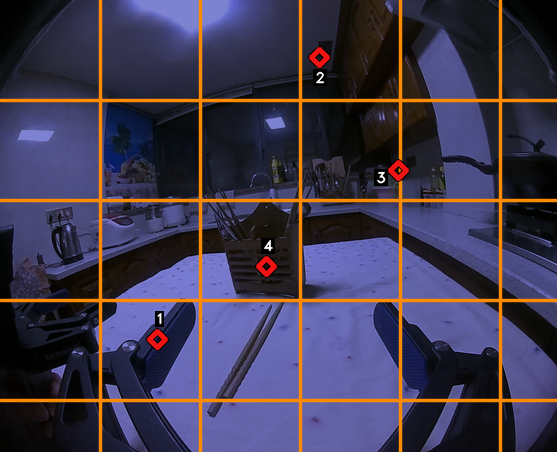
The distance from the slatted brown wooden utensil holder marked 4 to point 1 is 33.4 centimetres.
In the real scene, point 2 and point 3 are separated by 136.7 centimetres, point to point.
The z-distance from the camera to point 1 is 6.9 centimetres.
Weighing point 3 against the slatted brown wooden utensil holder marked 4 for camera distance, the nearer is the slatted brown wooden utensil holder marked 4.
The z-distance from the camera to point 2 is 150.0 centimetres.
